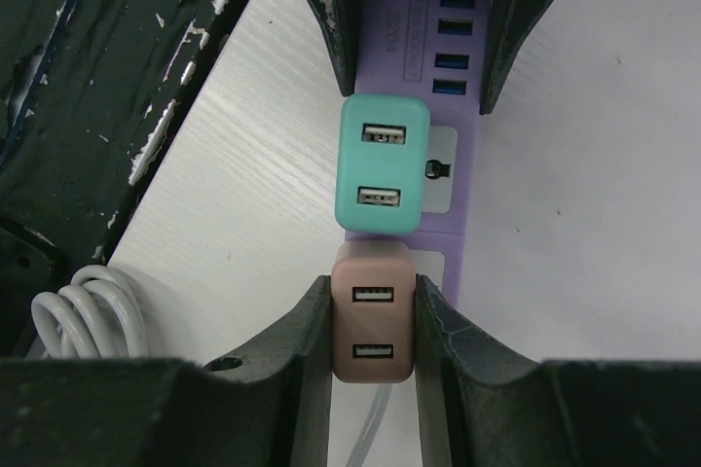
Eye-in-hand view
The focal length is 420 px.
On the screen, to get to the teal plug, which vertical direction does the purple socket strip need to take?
Down
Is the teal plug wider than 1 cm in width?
Yes
